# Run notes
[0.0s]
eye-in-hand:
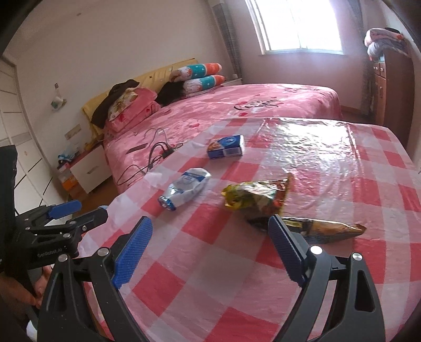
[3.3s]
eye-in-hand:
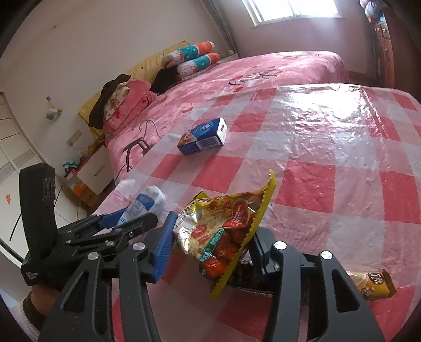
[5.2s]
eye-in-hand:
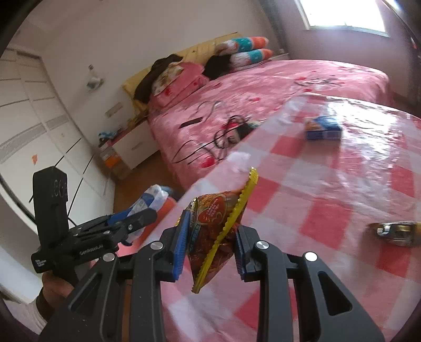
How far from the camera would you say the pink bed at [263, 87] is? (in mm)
863 mm

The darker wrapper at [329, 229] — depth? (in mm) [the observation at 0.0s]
136 mm

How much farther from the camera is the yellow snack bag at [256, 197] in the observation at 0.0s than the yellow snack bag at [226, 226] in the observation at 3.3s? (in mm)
76 mm

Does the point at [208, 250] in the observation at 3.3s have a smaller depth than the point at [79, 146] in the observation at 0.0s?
yes

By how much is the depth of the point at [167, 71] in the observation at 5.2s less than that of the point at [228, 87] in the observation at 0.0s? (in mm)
547 mm

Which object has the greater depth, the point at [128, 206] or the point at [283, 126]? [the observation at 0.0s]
the point at [283, 126]

